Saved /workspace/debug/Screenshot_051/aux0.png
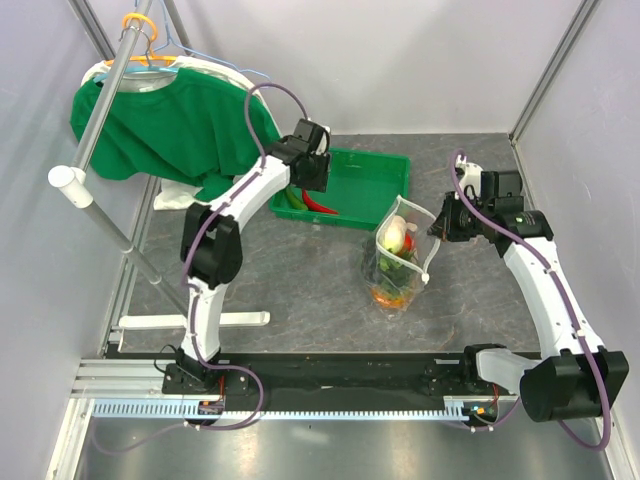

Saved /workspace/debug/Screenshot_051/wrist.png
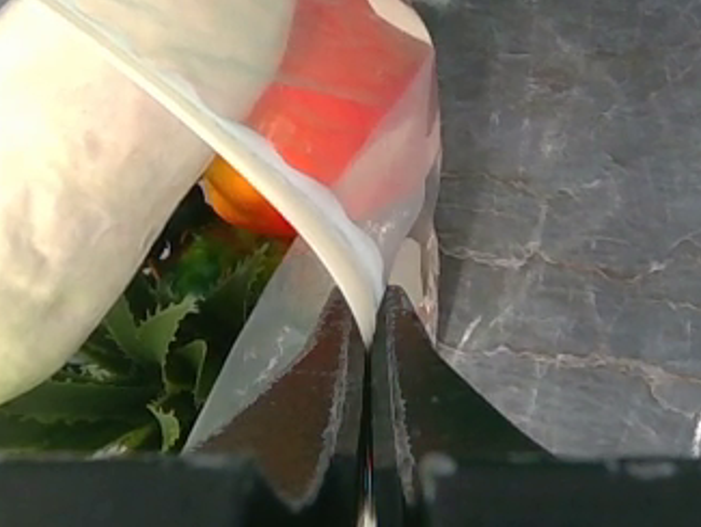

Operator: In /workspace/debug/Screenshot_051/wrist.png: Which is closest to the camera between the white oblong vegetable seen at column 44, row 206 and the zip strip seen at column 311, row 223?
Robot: zip strip
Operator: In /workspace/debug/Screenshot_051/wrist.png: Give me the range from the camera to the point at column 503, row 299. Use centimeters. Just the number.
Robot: 33.8
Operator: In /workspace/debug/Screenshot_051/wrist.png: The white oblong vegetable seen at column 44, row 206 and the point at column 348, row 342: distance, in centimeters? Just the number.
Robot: 7.7
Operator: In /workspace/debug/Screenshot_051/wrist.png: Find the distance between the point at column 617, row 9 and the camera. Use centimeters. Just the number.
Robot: 29.8
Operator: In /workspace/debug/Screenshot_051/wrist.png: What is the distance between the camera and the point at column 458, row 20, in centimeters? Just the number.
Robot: 32.3
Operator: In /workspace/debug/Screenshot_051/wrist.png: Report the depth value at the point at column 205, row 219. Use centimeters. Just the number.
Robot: 21.3
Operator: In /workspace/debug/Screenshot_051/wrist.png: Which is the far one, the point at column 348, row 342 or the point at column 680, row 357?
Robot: point at column 680, row 357
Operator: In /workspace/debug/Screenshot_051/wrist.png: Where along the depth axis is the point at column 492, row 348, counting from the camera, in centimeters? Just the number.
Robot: 34.4
